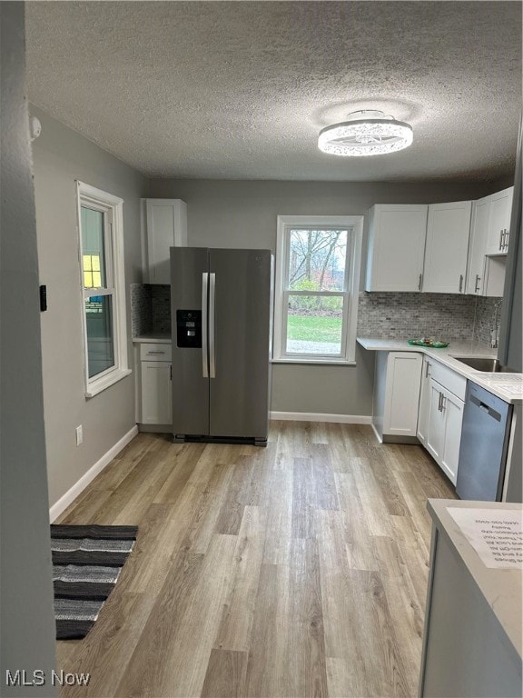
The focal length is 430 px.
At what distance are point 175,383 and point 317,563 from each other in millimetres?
2052

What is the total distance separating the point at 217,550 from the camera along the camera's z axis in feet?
7.79

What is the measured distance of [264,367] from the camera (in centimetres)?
375

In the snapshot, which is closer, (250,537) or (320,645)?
(320,645)

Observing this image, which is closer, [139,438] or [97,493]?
[97,493]

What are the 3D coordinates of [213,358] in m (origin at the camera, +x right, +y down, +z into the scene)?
(-0.41, 0.08, 3.71)

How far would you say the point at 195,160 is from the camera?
3439 mm

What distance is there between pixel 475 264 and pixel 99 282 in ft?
10.2

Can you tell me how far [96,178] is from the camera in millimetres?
3102

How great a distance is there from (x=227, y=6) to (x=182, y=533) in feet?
8.20

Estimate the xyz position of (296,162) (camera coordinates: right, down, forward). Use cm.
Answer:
(28, -149, 342)

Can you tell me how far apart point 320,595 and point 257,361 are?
203 centimetres

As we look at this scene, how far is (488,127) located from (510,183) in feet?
4.79

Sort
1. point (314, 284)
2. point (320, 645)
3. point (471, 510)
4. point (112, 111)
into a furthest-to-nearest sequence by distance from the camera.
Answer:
1. point (314, 284)
2. point (112, 111)
3. point (320, 645)
4. point (471, 510)

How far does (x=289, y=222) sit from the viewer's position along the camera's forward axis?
4227 millimetres

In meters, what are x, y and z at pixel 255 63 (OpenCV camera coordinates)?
(-0.02, -1.18, 1.76)

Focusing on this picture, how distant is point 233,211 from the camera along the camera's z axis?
4.26 metres

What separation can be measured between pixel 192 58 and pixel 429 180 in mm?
2893

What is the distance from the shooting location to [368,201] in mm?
4164

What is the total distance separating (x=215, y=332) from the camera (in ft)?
12.1

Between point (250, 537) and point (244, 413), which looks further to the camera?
point (244, 413)

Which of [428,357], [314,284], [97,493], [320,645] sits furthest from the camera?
[314,284]

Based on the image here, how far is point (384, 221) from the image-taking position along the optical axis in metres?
3.93
